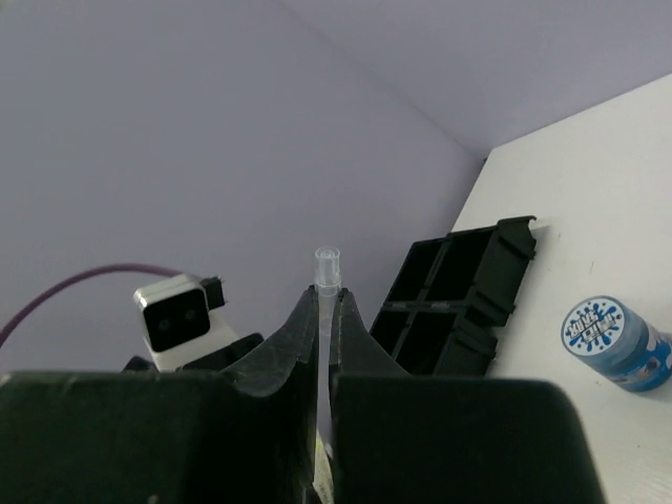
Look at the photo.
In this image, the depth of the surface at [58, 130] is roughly 67 cm.
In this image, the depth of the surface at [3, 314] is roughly 63 cm.
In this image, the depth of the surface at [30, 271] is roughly 65 cm.
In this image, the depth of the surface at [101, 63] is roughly 70 cm.
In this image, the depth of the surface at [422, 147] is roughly 92 cm.
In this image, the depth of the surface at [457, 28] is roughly 68 cm.
